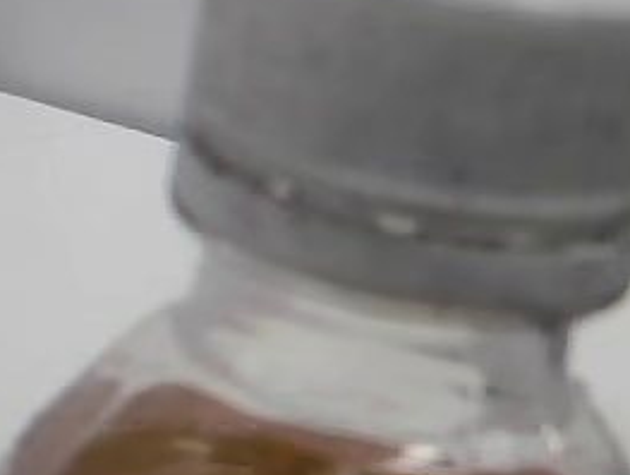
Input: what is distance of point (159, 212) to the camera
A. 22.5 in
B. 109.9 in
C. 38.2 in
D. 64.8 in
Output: A.
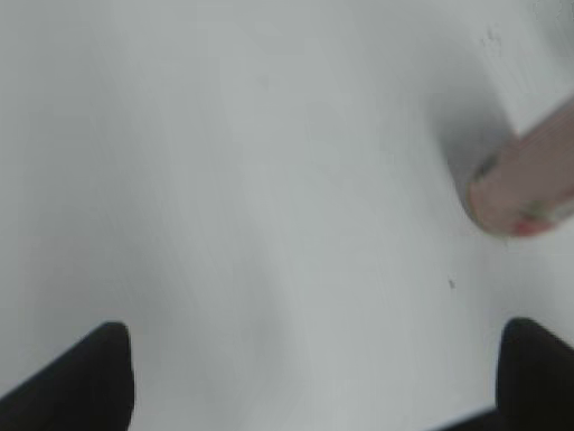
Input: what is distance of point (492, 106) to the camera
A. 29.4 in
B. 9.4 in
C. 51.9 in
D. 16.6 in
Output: D.
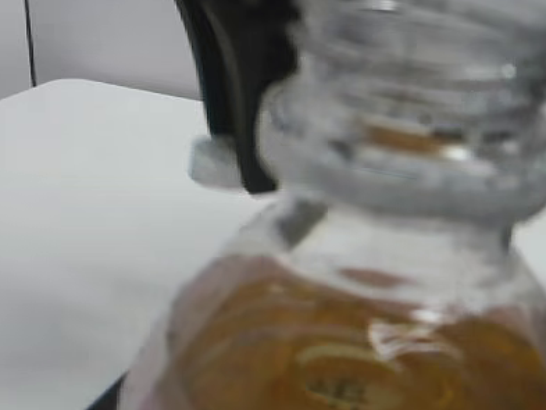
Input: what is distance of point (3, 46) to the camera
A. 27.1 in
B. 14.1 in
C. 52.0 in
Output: A.
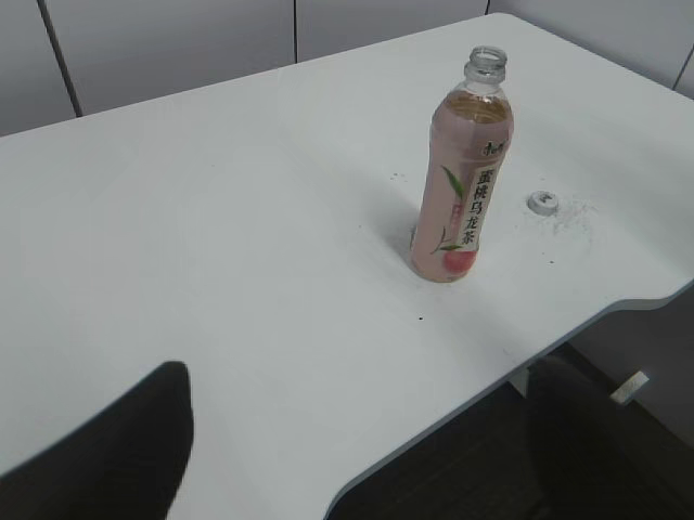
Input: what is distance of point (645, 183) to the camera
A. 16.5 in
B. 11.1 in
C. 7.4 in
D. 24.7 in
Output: D.
